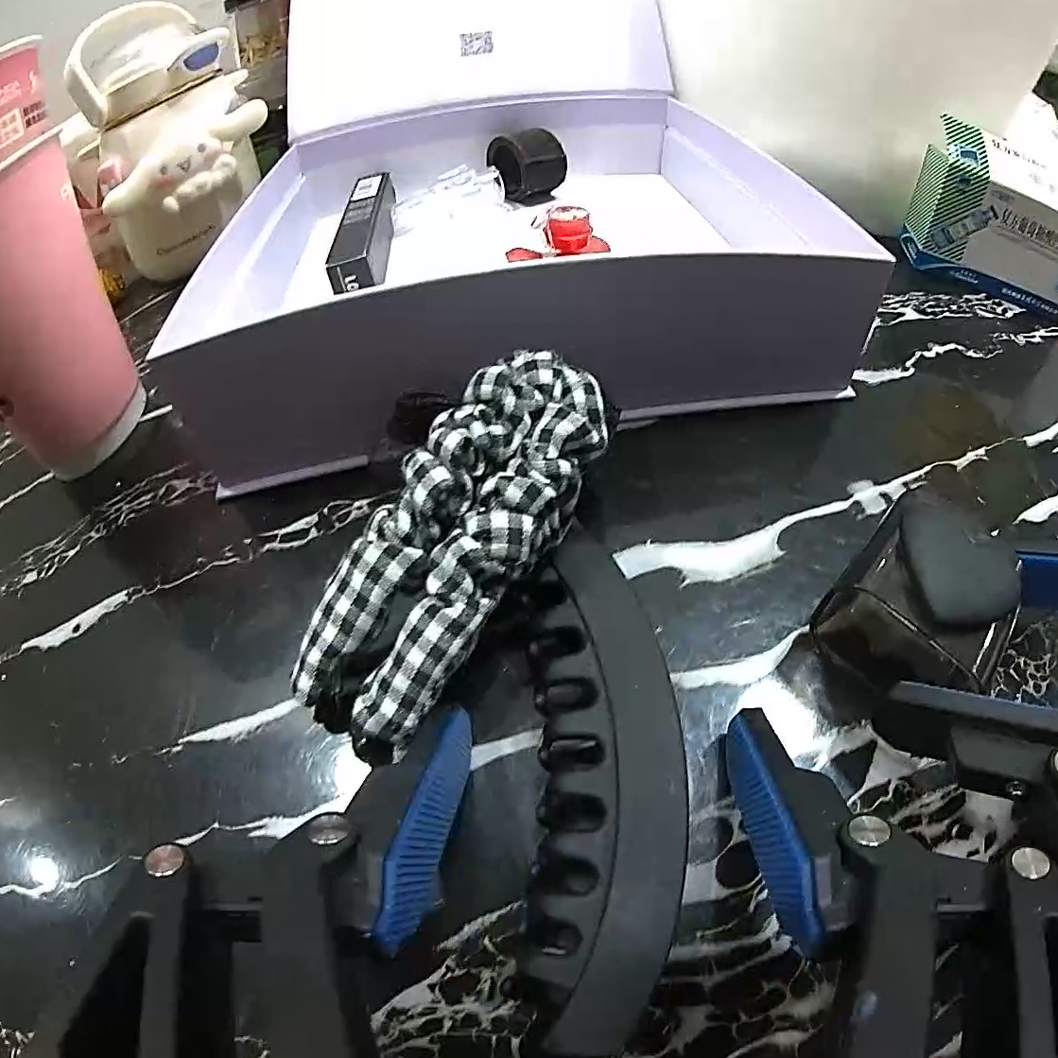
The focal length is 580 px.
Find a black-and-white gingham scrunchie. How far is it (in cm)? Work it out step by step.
Pixel: (464, 513)
Opposite edges: (389, 504), (509, 590)
Size in pixels = √((509 - 389)² + (590 - 504)²) = 148 px
Physical size ≈ 3.1 cm
Depth = focal length · physical size / size in pixels = 580 · 3.1 / 148 = 12.1 cm
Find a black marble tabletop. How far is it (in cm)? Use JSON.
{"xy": [124, 684], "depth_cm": 12.7}
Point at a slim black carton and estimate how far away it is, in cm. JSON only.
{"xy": [360, 230], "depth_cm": 20.5}
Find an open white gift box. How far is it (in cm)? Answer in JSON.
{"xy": [502, 324], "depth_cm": 14.1}
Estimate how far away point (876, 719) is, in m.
0.116
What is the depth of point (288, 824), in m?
0.112
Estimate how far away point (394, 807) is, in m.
0.082
